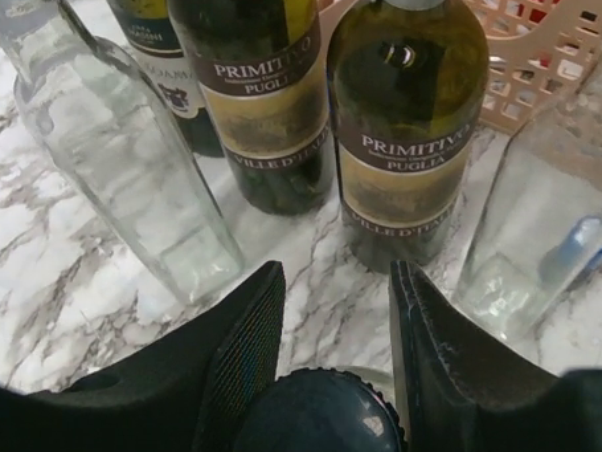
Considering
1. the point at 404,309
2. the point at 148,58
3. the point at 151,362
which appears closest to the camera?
the point at 151,362

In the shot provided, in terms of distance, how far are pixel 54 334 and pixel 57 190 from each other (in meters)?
0.116

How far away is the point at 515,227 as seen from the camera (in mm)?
260

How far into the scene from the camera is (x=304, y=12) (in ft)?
0.902

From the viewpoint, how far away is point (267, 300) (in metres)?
0.127

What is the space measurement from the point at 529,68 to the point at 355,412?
34.3 cm

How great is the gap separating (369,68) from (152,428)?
0.195 meters

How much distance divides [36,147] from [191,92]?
172 millimetres

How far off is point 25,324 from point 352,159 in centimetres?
27.2

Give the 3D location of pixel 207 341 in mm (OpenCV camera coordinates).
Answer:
(-15, 18, 94)

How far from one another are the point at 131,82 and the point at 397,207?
14.3 centimetres

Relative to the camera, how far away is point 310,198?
0.413 metres

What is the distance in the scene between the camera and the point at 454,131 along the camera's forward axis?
24.8 centimetres

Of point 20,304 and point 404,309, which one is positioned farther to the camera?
point 20,304

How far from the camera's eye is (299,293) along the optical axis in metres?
0.403

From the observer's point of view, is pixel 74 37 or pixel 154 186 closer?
pixel 74 37

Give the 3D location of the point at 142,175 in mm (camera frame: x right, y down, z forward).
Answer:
(-73, -24, 274)

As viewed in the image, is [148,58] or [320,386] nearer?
[320,386]

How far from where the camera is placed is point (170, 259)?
0.351 m

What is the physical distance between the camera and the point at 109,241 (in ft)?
1.435

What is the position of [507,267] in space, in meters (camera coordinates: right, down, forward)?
(0.113, 0.023, 0.305)

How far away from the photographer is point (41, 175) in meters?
0.470

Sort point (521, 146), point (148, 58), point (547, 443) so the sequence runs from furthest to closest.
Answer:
1. point (148, 58)
2. point (521, 146)
3. point (547, 443)
